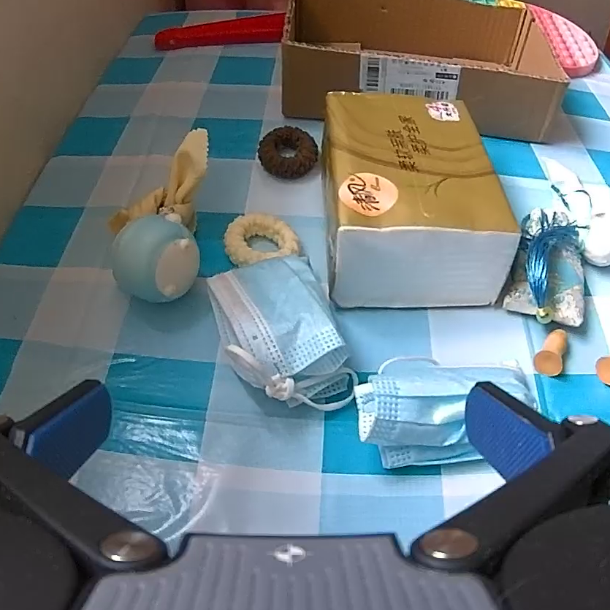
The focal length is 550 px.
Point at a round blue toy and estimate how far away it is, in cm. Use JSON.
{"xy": [155, 252], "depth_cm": 26.9}
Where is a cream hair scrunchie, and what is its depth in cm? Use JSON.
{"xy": [248, 226], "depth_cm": 32.6}
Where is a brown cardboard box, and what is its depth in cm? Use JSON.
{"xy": [341, 31], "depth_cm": 49.1}
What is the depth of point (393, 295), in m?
0.286
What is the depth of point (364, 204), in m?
0.265
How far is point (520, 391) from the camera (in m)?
0.252
